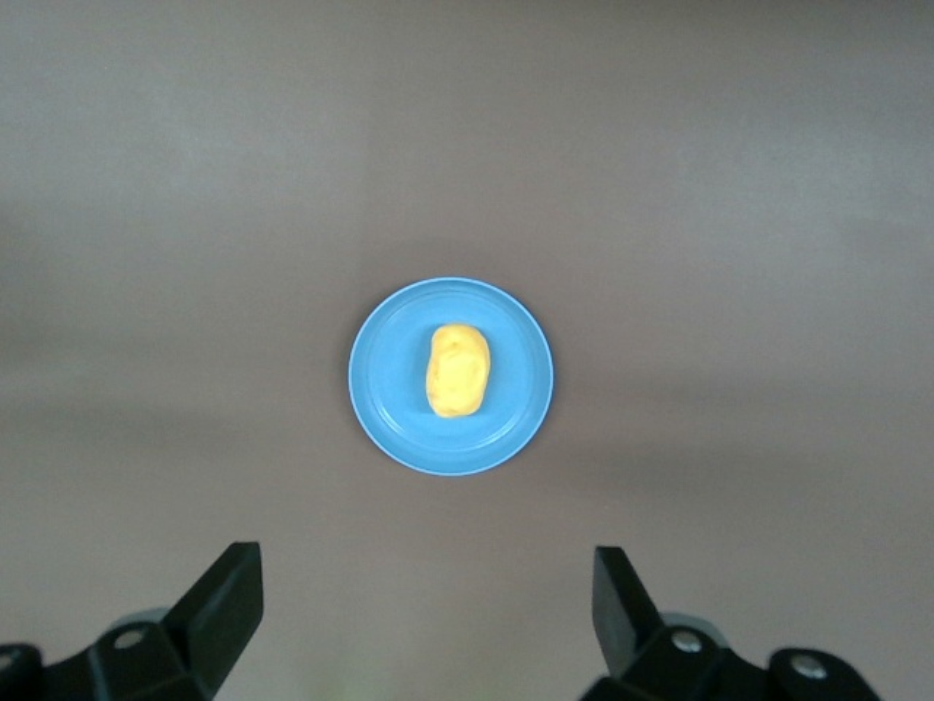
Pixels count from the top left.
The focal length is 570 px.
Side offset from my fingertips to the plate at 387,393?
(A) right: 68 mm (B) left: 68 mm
B

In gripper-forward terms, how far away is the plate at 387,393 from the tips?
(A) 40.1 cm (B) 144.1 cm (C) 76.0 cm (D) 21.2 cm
A

